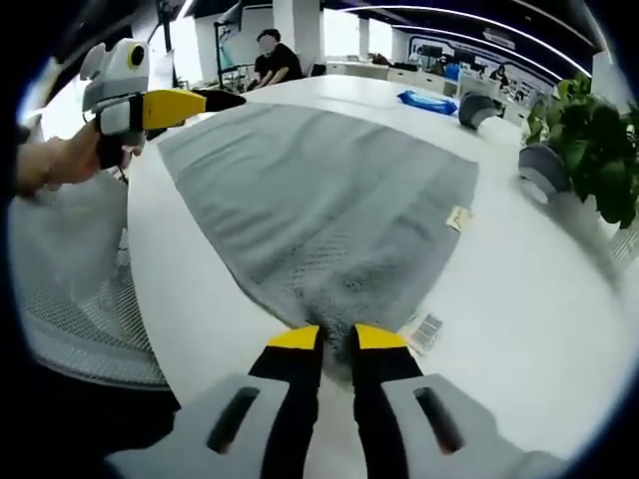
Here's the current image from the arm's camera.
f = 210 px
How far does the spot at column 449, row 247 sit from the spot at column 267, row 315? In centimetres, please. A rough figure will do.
about 16 centimetres

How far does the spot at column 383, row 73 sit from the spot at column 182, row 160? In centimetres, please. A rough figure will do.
about 316 centimetres

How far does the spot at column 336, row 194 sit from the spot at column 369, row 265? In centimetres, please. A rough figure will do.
about 9 centimetres

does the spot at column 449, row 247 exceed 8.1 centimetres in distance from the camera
yes

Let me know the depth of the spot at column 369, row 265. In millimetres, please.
about 156 millimetres

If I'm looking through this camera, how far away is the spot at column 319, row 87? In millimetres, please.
about 685 millimetres

